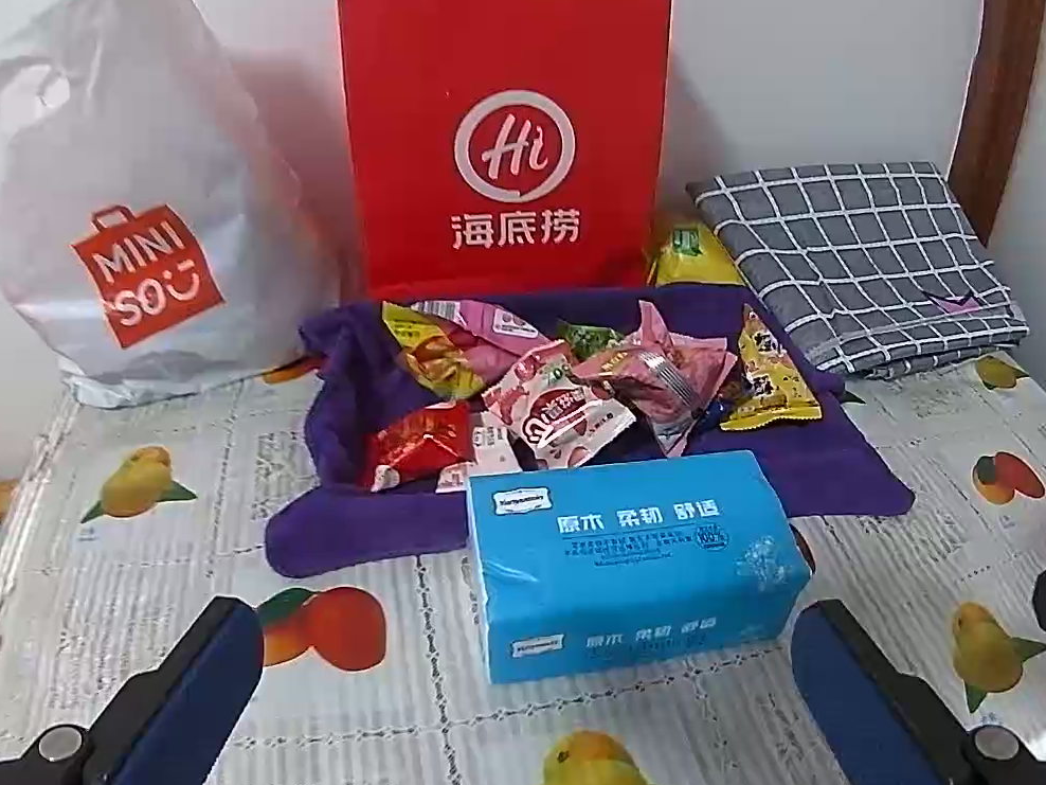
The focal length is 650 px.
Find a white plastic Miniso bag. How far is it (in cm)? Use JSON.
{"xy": [128, 199], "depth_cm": 33.8}
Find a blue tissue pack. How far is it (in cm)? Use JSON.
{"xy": [629, 563], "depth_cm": 27.9}
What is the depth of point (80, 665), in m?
0.277
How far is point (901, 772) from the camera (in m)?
0.066
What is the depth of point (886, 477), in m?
0.373
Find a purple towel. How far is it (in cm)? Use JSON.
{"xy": [823, 467], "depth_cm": 36.3}
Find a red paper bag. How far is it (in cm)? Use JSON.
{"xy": [505, 108], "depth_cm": 40.2}
